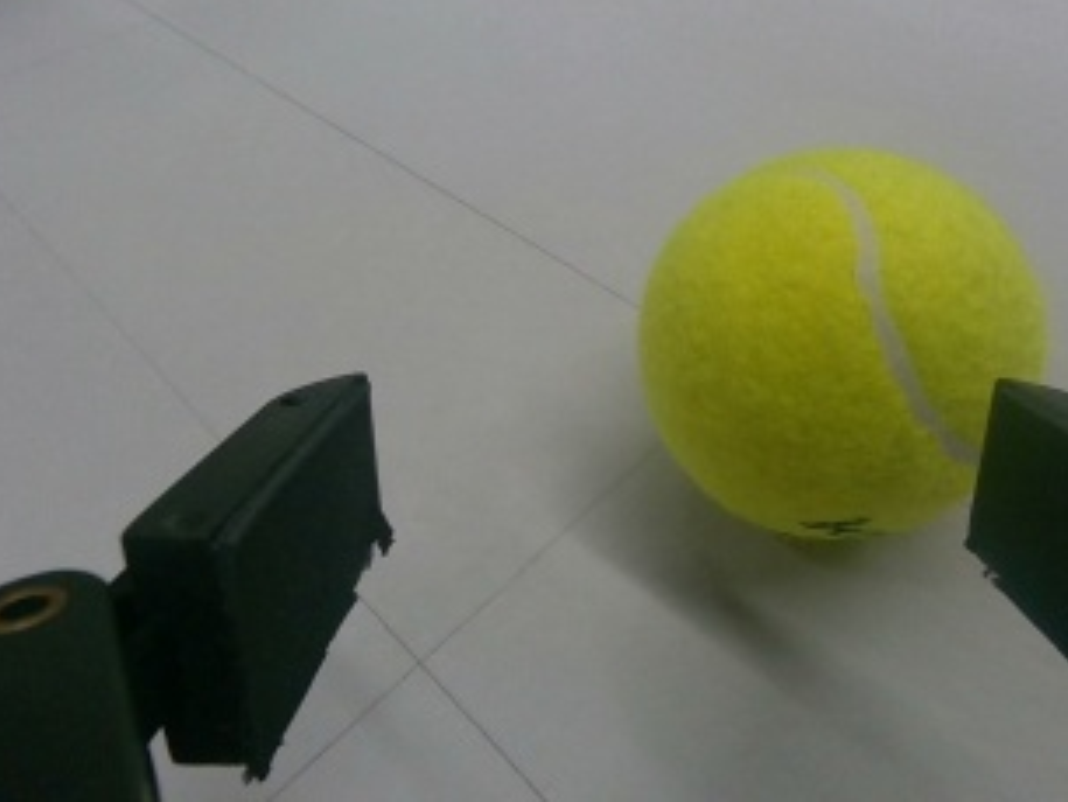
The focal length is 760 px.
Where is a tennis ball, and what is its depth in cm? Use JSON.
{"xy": [845, 302], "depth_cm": 10.7}
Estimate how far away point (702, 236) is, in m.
0.121
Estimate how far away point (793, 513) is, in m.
0.120
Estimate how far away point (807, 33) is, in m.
0.283
